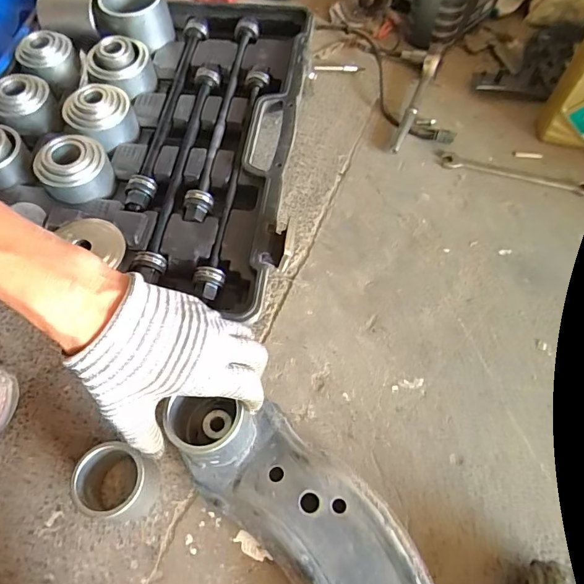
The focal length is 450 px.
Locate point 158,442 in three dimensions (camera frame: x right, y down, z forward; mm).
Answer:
(-102, 115, 340)

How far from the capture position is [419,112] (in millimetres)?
623

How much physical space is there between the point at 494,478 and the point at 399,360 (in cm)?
13.8

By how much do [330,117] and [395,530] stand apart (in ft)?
1.698

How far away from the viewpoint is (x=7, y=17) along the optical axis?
680 millimetres

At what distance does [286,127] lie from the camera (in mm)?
548

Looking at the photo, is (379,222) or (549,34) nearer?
(379,222)

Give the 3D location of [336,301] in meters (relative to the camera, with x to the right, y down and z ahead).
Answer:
(0.050, 0.011, 0.498)

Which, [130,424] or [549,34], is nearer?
[130,424]

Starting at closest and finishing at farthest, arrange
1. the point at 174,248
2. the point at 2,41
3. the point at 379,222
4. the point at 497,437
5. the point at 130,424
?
the point at 130,424 → the point at 497,437 → the point at 174,248 → the point at 379,222 → the point at 2,41

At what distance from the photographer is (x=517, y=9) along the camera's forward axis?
2.449 feet

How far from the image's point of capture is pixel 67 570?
37.1 cm

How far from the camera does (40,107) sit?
0.561m

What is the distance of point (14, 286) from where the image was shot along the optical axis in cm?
26.7

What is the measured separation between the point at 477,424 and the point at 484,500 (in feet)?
0.226

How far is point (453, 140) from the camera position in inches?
23.66

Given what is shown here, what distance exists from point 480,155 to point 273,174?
0.961ft

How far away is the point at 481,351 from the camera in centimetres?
46.9

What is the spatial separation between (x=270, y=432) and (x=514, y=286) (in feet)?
1.050

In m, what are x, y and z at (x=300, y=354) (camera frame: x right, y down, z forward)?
(0.010, 0.066, 0.465)

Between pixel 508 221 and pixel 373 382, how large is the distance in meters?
0.276

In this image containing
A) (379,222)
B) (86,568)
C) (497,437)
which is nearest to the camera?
(86,568)
